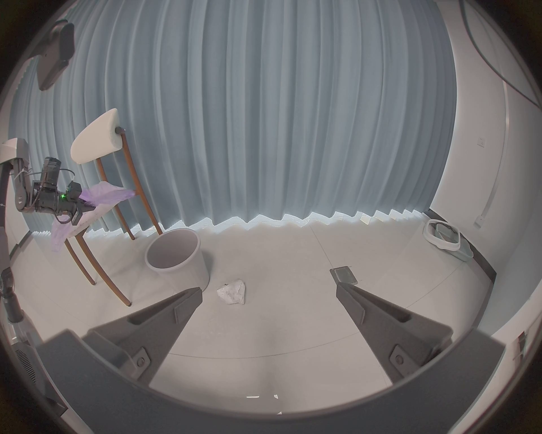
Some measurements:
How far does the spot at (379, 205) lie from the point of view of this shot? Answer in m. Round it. 1.00m
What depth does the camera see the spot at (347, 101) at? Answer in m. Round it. 0.62m
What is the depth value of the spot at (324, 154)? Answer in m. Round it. 0.80m
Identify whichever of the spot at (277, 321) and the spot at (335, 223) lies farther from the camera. the spot at (335, 223)
